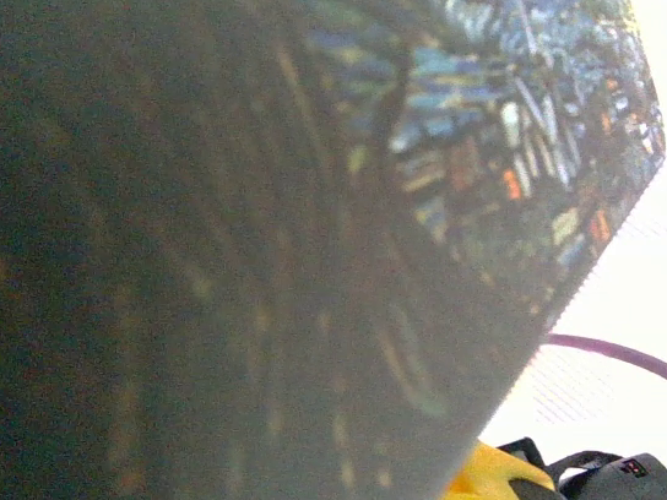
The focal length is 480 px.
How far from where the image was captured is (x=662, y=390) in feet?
1.77

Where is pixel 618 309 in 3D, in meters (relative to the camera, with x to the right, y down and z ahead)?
(0.320, 0.067, 0.554)

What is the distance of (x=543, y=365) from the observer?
0.56 meters

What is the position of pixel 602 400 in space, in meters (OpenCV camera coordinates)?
(0.300, 0.168, 0.549)

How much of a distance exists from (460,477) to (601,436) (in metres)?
0.59

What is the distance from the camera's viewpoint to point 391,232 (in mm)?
54

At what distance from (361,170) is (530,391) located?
58.1 cm

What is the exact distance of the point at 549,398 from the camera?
1.827 ft

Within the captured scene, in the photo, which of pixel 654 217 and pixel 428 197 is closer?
pixel 428 197

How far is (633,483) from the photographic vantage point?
210 millimetres

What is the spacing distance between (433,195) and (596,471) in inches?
8.83

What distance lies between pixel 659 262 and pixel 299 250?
24.46 inches

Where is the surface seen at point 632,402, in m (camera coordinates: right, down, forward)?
(0.329, 0.168, 0.544)

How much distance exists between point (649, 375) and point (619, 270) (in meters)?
0.12

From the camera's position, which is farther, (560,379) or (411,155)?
(560,379)

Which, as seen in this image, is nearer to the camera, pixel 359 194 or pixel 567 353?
pixel 359 194

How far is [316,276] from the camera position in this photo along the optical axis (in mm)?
48

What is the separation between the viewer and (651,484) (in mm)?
207

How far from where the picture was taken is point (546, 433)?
55.6cm

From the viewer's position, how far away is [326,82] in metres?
0.05

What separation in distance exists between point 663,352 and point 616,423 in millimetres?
95
